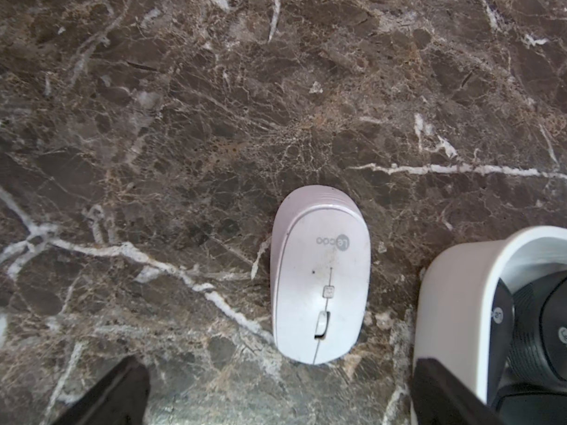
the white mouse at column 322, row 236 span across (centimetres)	5.7
